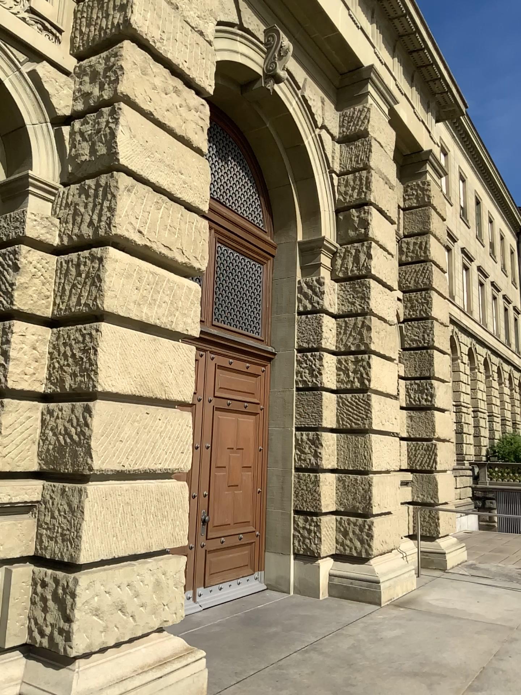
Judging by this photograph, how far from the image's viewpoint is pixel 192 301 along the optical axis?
4.39 meters

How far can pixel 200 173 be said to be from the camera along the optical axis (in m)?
4.61

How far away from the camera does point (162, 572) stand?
3.87 metres

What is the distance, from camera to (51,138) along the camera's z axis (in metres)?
4.11

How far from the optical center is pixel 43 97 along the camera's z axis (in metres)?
4.09

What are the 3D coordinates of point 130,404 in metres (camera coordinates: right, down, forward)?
(-0.86, 0.43, 3.83)

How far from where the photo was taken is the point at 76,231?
3975 millimetres

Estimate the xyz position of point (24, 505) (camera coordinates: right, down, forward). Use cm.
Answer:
(-146, 102, 359)

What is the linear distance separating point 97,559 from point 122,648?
591 mm

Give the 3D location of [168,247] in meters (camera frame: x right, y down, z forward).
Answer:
(-0.65, -0.67, 4.15)

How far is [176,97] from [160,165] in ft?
2.25

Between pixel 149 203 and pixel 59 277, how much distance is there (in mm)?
795

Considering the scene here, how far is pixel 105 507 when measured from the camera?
3611 mm

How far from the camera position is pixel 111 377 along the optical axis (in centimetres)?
374

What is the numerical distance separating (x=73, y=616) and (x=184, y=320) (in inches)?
80.5

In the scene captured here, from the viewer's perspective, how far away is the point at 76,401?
12.2 feet

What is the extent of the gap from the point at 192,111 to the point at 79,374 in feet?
7.58
